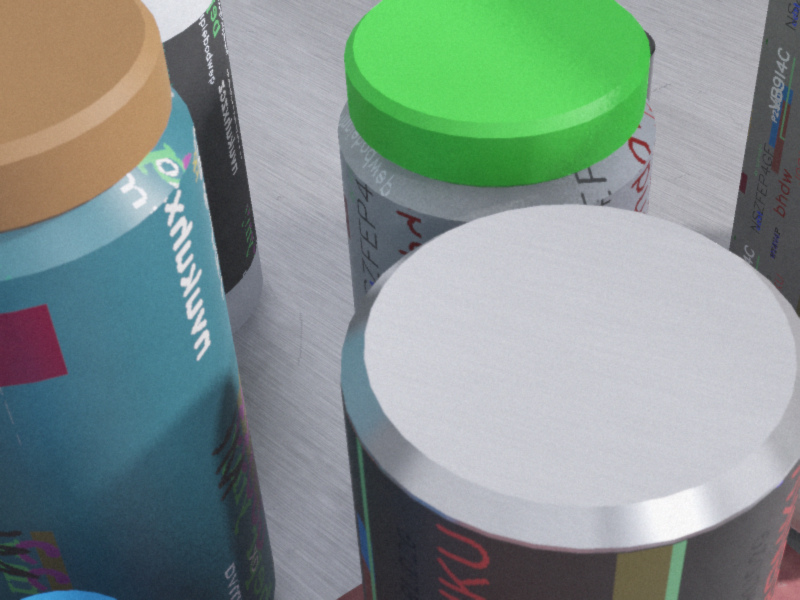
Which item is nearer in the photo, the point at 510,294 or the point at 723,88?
the point at 510,294

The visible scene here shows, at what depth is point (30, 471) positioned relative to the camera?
0.729 feet

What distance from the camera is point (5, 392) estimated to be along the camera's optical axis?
209 mm

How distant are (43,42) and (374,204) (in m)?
0.081

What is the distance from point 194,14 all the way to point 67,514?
129 mm

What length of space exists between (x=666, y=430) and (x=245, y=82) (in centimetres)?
30.2

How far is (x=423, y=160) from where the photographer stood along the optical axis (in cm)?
25.2

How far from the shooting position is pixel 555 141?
0.246m

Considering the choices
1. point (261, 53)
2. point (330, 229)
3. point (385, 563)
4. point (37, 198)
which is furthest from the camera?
point (261, 53)

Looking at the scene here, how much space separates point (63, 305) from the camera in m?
0.201

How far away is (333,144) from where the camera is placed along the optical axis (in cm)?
43.4

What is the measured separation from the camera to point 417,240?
0.263 m

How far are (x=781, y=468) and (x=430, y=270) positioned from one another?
64 millimetres

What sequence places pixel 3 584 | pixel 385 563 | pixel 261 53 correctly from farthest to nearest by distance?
pixel 261 53 → pixel 3 584 → pixel 385 563

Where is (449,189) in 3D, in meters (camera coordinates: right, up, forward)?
(0.009, 0.021, 0.255)

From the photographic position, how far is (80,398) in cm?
21.4

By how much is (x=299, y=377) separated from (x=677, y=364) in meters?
0.171

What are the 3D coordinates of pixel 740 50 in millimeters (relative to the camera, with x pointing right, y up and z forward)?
(119, 87, 463)

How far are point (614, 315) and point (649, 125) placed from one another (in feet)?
0.248

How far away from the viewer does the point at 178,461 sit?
237 mm

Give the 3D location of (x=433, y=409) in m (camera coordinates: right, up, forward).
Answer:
(0.005, -0.016, 0.196)

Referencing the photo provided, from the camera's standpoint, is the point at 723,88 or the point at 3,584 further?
the point at 723,88

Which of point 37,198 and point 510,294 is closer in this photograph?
point 37,198
